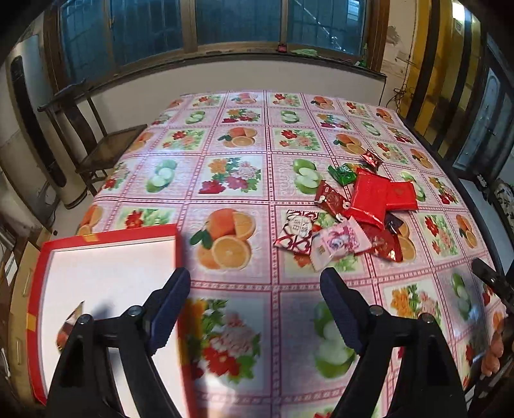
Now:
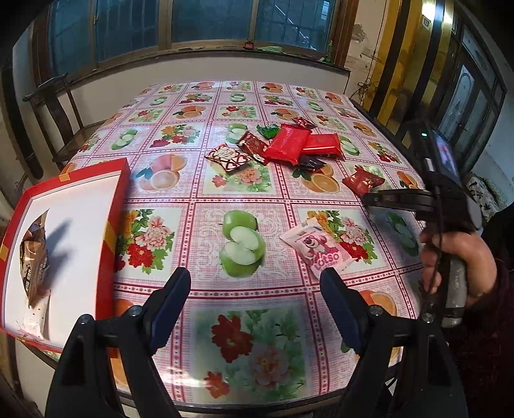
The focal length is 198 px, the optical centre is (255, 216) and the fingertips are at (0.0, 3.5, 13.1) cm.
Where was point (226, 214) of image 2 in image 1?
[316, 306]
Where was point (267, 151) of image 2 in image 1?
[350, 211]
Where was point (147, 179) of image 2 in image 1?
[207, 249]
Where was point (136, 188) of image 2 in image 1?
[194, 262]
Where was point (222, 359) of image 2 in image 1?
out of view
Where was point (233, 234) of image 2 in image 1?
[326, 332]
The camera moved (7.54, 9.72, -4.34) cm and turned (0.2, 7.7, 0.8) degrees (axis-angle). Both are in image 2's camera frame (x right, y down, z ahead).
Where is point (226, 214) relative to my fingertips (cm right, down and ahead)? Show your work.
Same point in image 1: (316, 306)
Lens distortion: too large to triangulate
Depth ~ 23.6 cm
Right of the camera = (x - centre x) * depth / focal length = (226 - 255) * 23.6 / 198 = -3.5 cm
Down from the camera = (y - centre y) * depth / focal length = (214 - 216) * 23.6 / 198 = -0.2 cm
From the fingertips = (right, down, depth) - fingertips = (-3.5, -0.2, 23.6) - (0.0, 3.5, 13.1) = (-3.5, -3.7, 10.5) cm
Would closing now pinch that exact spot? no
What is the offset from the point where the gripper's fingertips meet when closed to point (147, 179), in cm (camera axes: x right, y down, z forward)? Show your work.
Same point in image 1: (207, 249)
Lens distortion: too large to triangulate
Depth ~ 26.2 cm
Right of the camera ~ -16.3 cm
Down from the camera ~ -5.5 cm
From the fingertips = (right, down, depth) - fingertips = (-16.3, -5.5, 26.2) - (0.0, 3.5, 13.1) = (-16.3, -9.0, 13.1) cm
Would closing now pinch that exact spot? no
